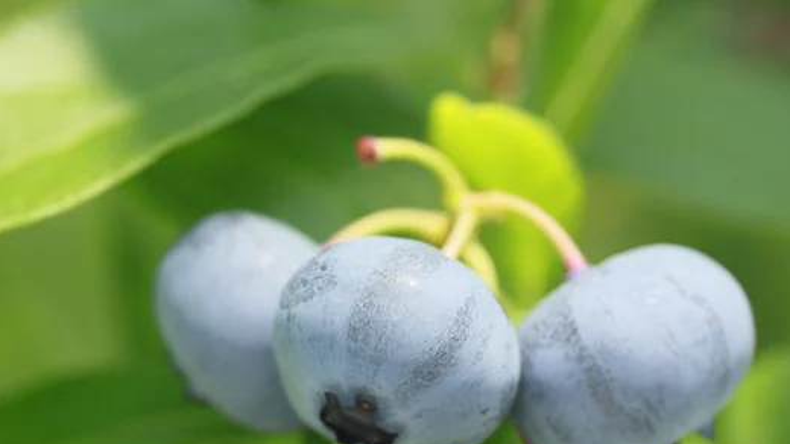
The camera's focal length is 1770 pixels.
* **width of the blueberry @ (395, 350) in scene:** 1.5 cm
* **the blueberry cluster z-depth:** 10.2 cm
